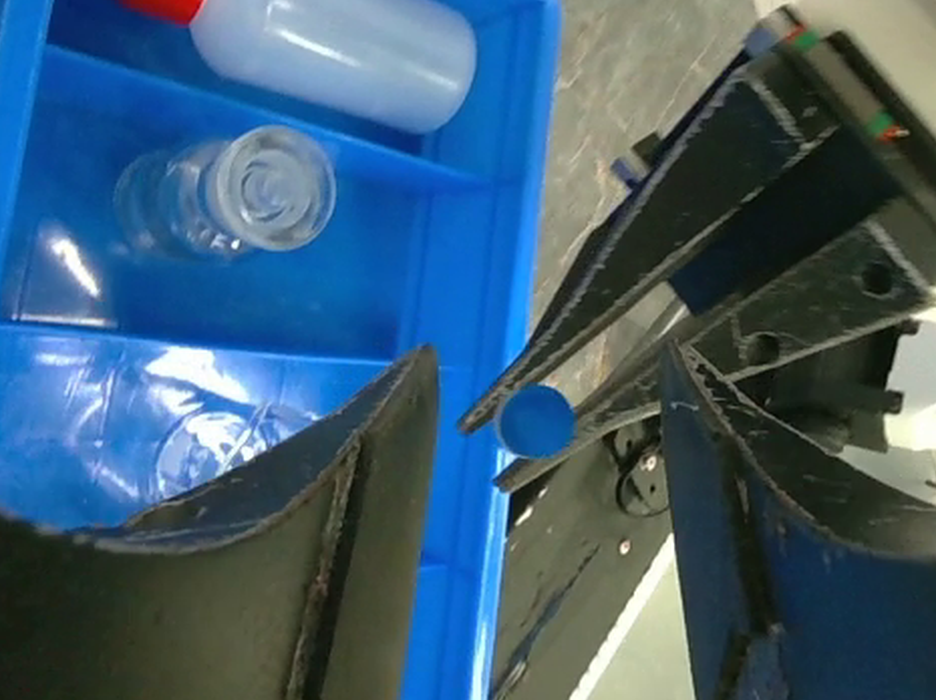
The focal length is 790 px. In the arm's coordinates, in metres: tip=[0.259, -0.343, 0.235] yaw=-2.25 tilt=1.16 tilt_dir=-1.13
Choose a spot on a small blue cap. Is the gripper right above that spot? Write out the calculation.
Small blue cap: pixel (534, 419)
Going straight down, the gripper lands at: (211, 347)
Offset right in the image ~ 0.001 m
Offset up in the image ~ -0.012 m
Image right, in the arm's axes = (cos(yaw), sin(yaw)) = (cos(-2.25), sin(-2.25)) = (-0.628, -0.778)
Image up, in the arm's axes = (-sin(yaw), cos(yaw)) = (0.778, -0.628)
Move = offset right * image right + offset up * image up = 0.001 * (-0.628, -0.778) + (-0.012) * (0.778, -0.628) = (-0.010, 0.007) m
Target = tip + move = (0.259, -0.343) + (-0.010, 0.007) = (0.249, -0.336) m
Length of the move = sqrt((-0.010)**2 + 0.007**2) = 0.012 m
Lined up (within 0.02 m)? 0.012 < 0.02, so yes
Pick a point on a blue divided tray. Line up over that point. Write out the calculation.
Blue divided tray: pixel (37, 328)
Going straight down, the gripper lands at: (211, 347)
Offset right in the image ~ -0.050 m
Offset up in the image ~ 0.006 m
Image right, in the arm's axes = (cos(yaw), sin(yaw)) = (cos(-2.25), sin(-2.25)) = (-0.628, -0.778)
Image up, in the arm's axes = (-sin(yaw), cos(yaw)) = (0.778, -0.628)
Move = offset right * image right + offset up * image up = -0.050 * (-0.628, -0.778) + 0.006 * (0.778, -0.628) = (0.036, 0.035) m
Target = tip + move = (0.259, -0.343) + (0.036, 0.035) = (0.295, -0.308) m
Length of the move = sqrt(0.036**2 + 0.035**2) = 0.050 m
Lined up before the move (within 0.02 m)? 0.050 >= 0.02, so no
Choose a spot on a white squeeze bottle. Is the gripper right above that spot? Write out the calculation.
White squeeze bottle: pixel (284, 17)
Going straight down, the gripper lands at: (211, 347)
Offset right in the image ~ 0.022 m
Offset up in the image ~ 0.121 m
Image right, in the arm's axes = (cos(yaw), sin(yaw)) = (cos(-2.25), sin(-2.25)) = (-0.628, -0.778)
Image up, in the arm's axes = (-sin(yaw), cos(yaw)) = (0.778, -0.628)
Move = offset right * image right + offset up * image up = 0.022 * (-0.628, -0.778) + 0.121 * (0.778, -0.628) = (0.080, -0.093) m
Target = tip + move = (0.259, -0.343) + (0.080, -0.093) = (0.339, -0.436) m
Length of the move = sqrt(0.080**2 + (-0.093)**2) = 0.123 m
Lined up (within 0.02 m)? 0.123 >= 0.02, so no
